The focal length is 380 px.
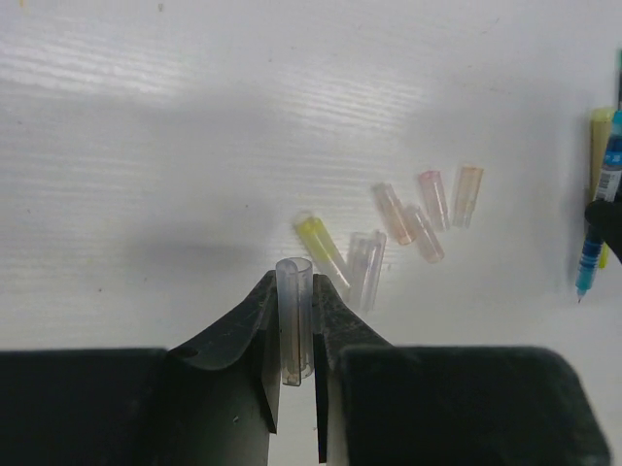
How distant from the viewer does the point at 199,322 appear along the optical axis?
18.3 cm

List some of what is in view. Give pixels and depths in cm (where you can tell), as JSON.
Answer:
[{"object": "loose caps", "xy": [395, 228], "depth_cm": 19.9}, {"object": "worktop", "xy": [146, 116], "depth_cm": 15.1}, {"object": "clear cap", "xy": [294, 277]}]

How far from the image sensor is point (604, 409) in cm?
30.8

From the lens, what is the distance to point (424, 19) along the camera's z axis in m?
0.172

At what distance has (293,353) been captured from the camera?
128 millimetres

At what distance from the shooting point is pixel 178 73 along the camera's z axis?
0.491 feet

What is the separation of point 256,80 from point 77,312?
0.127 meters

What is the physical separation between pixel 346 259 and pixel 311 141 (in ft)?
0.205

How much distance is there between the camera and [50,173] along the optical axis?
0.147 meters

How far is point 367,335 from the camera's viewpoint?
8.5cm

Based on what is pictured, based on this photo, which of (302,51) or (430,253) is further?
(430,253)

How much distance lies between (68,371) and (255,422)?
45 millimetres

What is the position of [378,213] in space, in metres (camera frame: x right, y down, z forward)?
(0.033, -0.013, 0.194)

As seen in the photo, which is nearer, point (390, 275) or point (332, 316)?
point (332, 316)

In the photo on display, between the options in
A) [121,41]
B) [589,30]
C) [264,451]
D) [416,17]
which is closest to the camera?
[264,451]

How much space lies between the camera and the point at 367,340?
0.081m

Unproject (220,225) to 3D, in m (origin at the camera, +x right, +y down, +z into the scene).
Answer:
(-0.042, -0.006, 0.172)

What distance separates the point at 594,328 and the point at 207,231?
28.0cm
